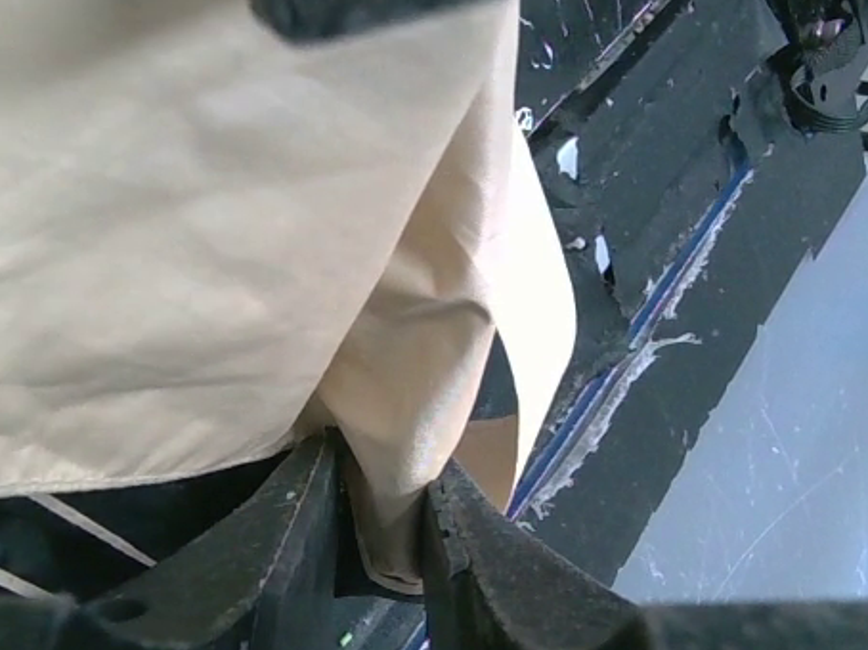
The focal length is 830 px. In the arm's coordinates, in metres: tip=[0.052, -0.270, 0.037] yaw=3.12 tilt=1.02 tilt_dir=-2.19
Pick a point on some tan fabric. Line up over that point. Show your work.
Tan fabric: pixel (33, 236)
Spot straight below the gripper: (306, 446)
Offset right in the picture: about -0.053 m
Offset up in the picture: about 0.039 m
Picture right, in the arm's axes = (cos(yaw), sin(yaw)) = (cos(3.12), sin(3.12)) = (-1.000, 0.022)
Picture up, in the arm's axes = (-sin(yaw), cos(yaw)) = (-0.022, -1.000)
Move = offset right * picture right + offset up * picture up = -0.053 * (-1.000, 0.022) + 0.039 * (-0.022, -1.000) = (0.052, -0.040) m
New position = tip + move = (0.052, -0.270) + (0.052, -0.040) = (0.104, -0.310) m
Length of the move = sqrt(0.052^2 + (-0.040)^2) = 0.066 m
Lined up to begin with (within 0.02 m)? 0.066 >= 0.02, so no
